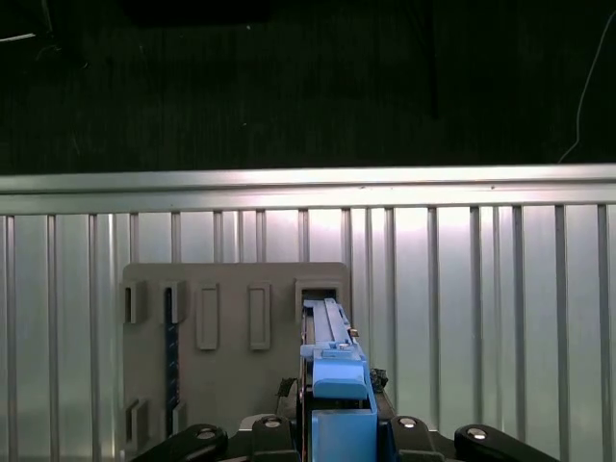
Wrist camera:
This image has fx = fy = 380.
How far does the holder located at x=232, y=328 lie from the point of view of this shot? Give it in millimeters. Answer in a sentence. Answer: The camera is separated from the holder located at x=232, y=328 by 341 mm.
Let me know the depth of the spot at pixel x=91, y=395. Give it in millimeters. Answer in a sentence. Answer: The camera sees the spot at pixel x=91, y=395 at a depth of 353 mm.
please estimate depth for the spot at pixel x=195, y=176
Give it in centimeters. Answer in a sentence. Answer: In camera coordinates, the spot at pixel x=195, y=176 has a depth of 35.0 cm.
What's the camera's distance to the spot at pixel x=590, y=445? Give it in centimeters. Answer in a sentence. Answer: From where the picture was taken, the spot at pixel x=590, y=445 is about 35.0 cm away.
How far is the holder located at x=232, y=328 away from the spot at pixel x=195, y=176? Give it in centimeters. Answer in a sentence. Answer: The actual distance between the holder located at x=232, y=328 and the spot at pixel x=195, y=176 is close to 14.2 cm.
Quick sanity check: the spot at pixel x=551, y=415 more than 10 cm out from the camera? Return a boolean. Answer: true
